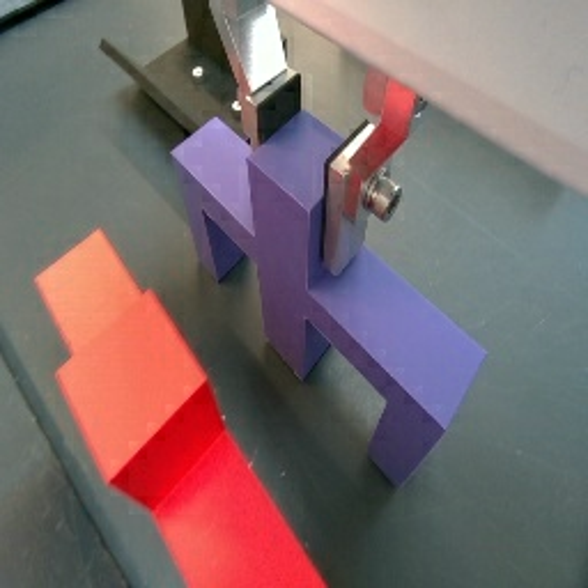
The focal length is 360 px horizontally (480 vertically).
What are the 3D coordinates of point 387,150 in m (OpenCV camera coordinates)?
(0.031, -0.033, 0.110)

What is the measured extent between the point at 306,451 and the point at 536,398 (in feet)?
0.426

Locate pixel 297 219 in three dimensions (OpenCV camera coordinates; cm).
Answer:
(0.4, -2.0, 12.9)

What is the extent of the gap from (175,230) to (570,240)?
0.886ft

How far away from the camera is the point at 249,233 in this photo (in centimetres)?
16.5

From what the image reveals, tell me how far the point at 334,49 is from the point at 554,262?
0.753ft

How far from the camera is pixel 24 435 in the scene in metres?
0.176

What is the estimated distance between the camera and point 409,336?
5.48 inches

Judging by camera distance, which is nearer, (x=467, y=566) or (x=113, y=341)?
(x=113, y=341)

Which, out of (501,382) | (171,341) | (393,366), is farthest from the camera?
(501,382)

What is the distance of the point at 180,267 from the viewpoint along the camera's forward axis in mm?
233

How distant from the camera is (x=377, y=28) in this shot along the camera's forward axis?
7.2cm

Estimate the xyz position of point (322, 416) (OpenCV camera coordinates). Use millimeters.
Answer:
(19, 50, 193)

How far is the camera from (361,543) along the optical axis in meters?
0.168

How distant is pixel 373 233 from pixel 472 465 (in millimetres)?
121

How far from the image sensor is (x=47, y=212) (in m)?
0.252

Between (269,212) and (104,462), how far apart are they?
0.285ft

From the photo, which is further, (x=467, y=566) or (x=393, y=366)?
(x=467, y=566)

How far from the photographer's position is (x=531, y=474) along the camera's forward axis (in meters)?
0.180

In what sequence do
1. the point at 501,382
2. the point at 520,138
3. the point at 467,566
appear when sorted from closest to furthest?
1. the point at 520,138
2. the point at 467,566
3. the point at 501,382

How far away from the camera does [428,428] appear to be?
13.1 cm

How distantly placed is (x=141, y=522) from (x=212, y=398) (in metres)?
0.102

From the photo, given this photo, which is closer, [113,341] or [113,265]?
[113,341]
